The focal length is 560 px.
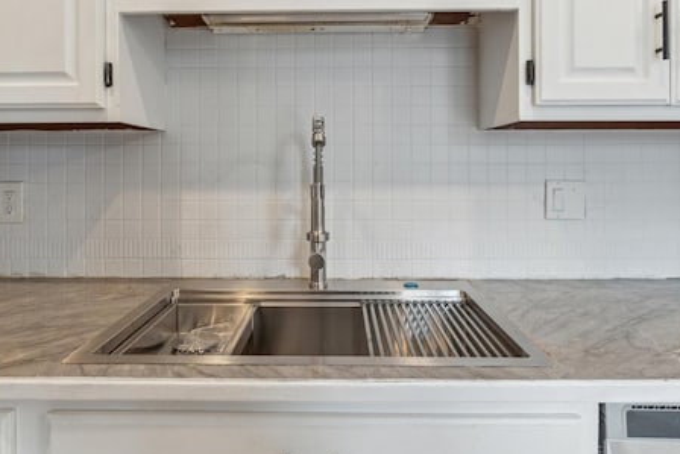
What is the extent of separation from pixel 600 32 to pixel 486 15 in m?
0.33

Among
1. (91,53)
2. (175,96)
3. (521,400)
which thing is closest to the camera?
(521,400)

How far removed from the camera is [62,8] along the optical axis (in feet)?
3.86

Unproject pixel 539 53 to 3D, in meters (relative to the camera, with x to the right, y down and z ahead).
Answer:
(0.43, -0.37, 1.19)

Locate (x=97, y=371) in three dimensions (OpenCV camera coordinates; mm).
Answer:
(-390, 231, 912)

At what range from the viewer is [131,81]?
4.26 ft

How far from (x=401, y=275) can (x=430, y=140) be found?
38 cm

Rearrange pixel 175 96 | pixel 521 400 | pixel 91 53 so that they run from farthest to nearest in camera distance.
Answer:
pixel 175 96
pixel 91 53
pixel 521 400

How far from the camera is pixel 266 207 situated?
1568mm

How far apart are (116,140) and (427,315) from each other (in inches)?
38.1

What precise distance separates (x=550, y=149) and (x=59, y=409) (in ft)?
4.31

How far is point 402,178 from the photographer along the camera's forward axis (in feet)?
5.11

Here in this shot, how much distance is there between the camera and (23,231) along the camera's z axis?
1561 mm

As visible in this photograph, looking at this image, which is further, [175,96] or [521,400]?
[175,96]

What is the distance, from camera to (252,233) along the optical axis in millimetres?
1574

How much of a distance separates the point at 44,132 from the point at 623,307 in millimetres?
1549

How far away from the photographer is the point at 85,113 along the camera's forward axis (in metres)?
1.23

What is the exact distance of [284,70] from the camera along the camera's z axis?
1533mm

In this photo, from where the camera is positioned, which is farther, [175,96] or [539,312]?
[175,96]

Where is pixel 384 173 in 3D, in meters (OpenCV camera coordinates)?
(0.12, -0.15, 1.56)

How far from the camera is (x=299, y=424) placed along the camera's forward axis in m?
0.90

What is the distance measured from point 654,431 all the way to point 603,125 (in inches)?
31.6

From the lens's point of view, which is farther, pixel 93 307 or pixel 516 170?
pixel 516 170
